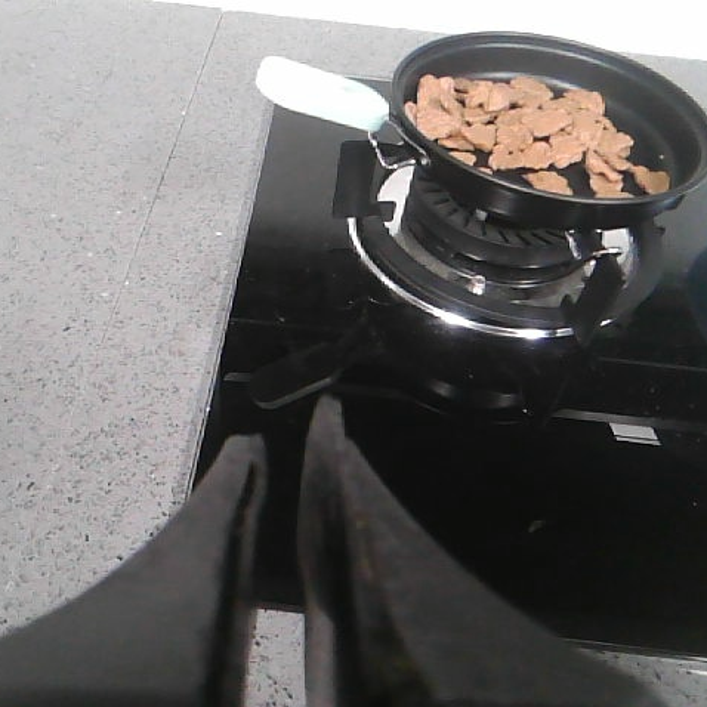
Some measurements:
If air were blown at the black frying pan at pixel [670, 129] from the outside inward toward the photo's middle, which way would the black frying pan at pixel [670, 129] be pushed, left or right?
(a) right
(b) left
b

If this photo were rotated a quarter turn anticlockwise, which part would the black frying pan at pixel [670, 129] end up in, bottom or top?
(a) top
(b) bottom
a

